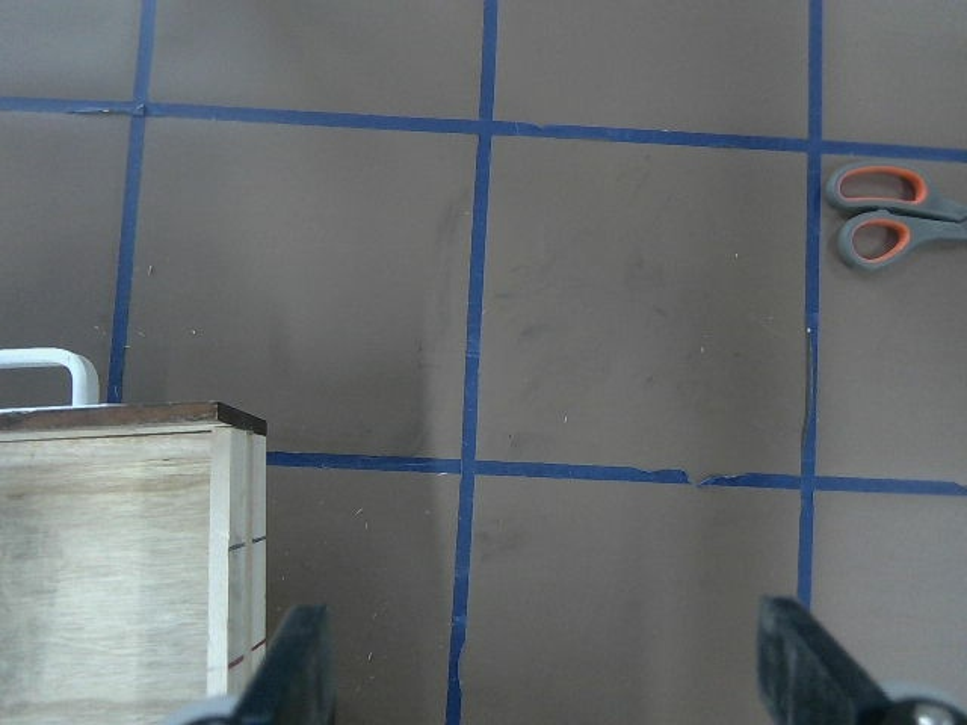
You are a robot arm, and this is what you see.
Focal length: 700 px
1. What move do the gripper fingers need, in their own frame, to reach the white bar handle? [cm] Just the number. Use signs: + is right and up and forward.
[-21.3, 2.8, 18.8]
